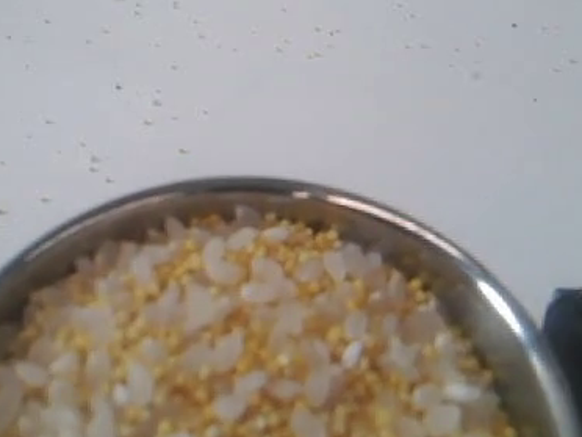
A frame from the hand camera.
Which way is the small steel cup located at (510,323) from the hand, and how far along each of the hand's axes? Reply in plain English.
It's 29 mm right, 20 mm up and 24 mm back.
